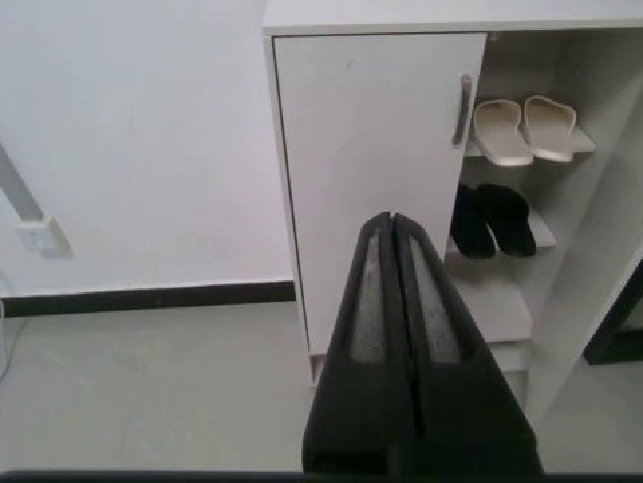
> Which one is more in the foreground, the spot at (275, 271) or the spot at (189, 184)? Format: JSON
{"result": "spot at (189, 184)"}
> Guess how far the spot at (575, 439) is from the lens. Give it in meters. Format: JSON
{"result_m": 1.02}
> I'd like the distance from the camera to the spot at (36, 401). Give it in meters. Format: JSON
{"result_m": 1.15}
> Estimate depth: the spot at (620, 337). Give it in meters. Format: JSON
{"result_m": 1.06}
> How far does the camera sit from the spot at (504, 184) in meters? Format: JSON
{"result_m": 1.07}
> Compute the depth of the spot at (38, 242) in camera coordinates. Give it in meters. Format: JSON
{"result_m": 1.13}
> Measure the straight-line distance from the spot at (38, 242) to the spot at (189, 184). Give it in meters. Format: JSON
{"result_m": 0.42}
